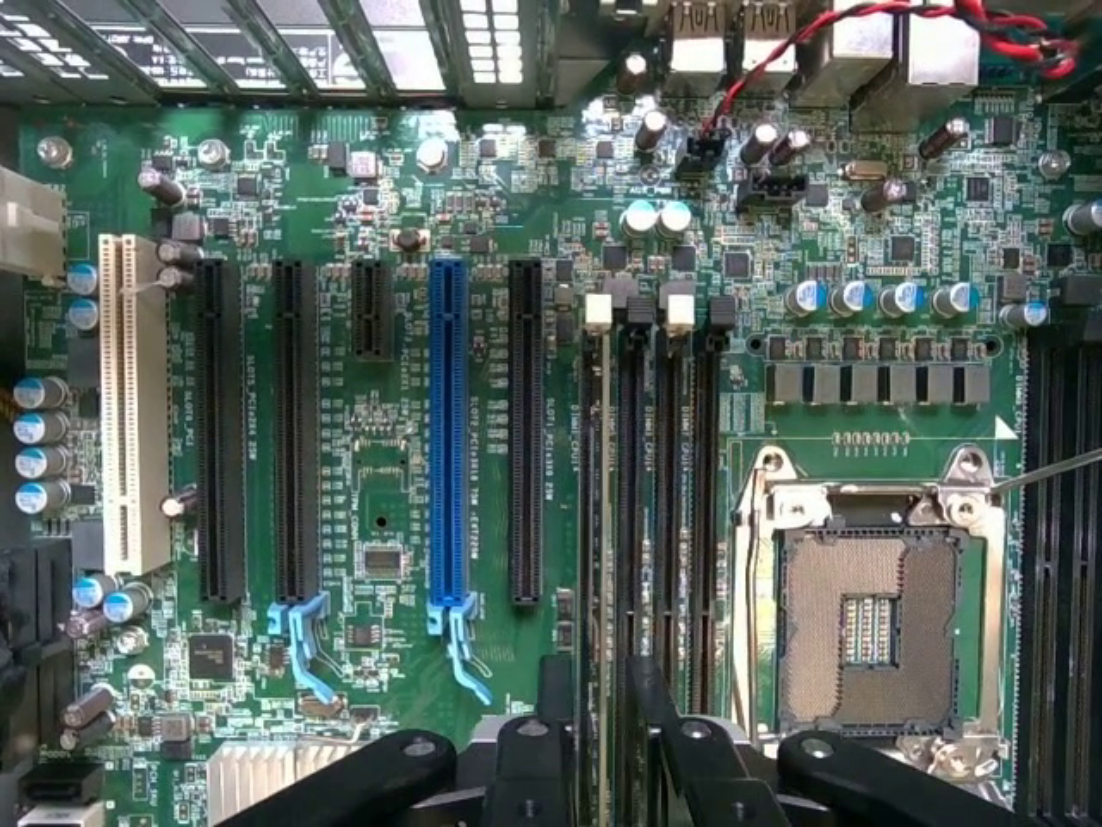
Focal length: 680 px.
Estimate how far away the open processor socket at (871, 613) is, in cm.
19.8
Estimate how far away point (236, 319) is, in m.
0.182
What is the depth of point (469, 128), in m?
0.184
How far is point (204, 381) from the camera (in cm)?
17.8
